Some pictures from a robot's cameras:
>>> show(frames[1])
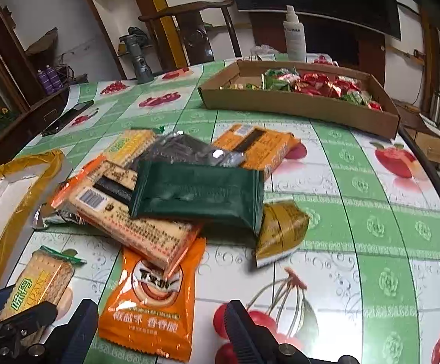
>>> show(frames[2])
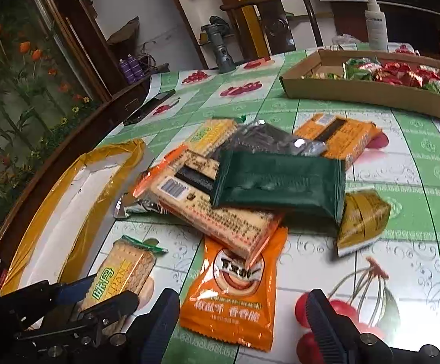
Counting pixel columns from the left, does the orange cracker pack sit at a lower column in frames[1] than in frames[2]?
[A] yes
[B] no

A

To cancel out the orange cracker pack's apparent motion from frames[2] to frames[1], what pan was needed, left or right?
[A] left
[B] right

A

